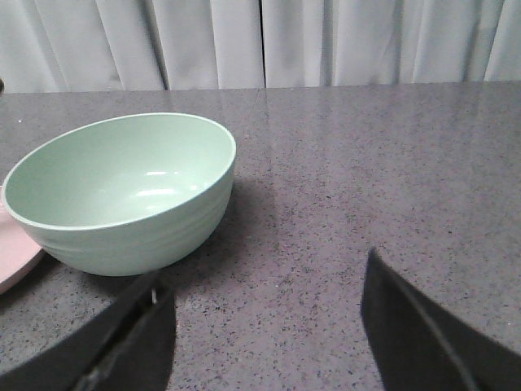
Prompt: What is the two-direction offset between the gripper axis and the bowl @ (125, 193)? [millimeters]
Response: Left by 153 mm; down by 94 mm

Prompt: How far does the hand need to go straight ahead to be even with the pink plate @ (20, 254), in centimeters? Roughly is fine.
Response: 25 cm

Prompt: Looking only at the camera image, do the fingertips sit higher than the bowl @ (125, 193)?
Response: No

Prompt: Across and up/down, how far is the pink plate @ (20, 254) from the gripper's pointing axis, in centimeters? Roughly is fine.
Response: Left by 24 cm; down by 13 cm

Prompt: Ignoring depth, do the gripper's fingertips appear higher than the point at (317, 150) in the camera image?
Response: No

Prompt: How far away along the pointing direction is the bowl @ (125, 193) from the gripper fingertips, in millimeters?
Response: 318 mm

